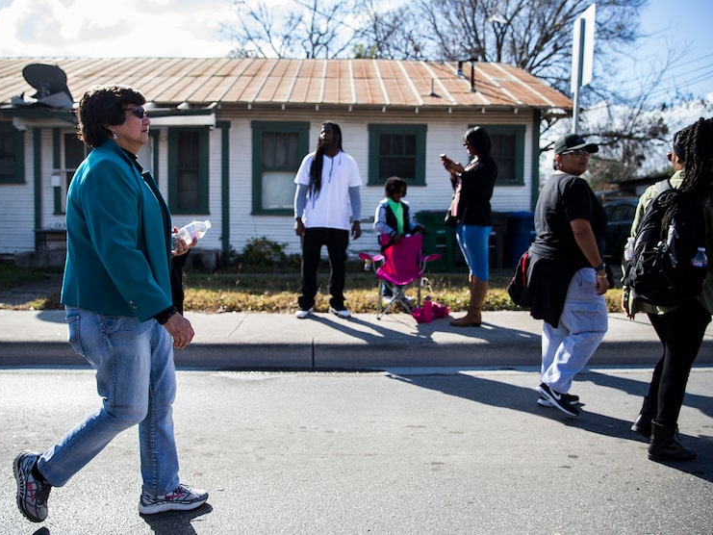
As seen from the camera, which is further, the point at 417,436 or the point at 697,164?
the point at 417,436

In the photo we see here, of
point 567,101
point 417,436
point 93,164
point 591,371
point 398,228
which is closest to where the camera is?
point 93,164

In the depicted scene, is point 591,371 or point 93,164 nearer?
point 93,164

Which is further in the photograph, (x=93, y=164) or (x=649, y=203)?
(x=649, y=203)

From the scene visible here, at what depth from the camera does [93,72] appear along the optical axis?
635 inches

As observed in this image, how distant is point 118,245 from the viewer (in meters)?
2.54

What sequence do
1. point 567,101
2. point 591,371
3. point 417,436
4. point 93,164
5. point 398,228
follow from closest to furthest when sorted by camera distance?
point 93,164 → point 417,436 → point 591,371 → point 398,228 → point 567,101

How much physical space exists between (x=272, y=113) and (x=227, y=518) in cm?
1139

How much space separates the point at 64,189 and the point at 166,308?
1248 cm

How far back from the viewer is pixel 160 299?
258cm

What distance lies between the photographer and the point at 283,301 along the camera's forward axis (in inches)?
329

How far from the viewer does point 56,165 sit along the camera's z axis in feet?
45.2

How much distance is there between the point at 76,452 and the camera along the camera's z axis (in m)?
2.80

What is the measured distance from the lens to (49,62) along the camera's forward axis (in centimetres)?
1708

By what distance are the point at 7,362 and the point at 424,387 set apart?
12.4ft

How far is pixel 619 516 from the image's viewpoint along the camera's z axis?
3.09m

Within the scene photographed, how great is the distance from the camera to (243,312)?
8.02 m

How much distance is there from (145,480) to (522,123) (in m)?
12.1

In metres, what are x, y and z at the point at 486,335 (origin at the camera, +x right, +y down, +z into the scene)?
(1.26, 0.66, 6.58)

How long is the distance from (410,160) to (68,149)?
6971mm

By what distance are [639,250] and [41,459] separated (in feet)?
10.3

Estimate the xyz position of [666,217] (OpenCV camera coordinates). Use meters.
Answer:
(1.64, -0.26, 3.58)

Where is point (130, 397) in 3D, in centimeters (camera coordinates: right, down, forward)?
(-90, 52, 271)
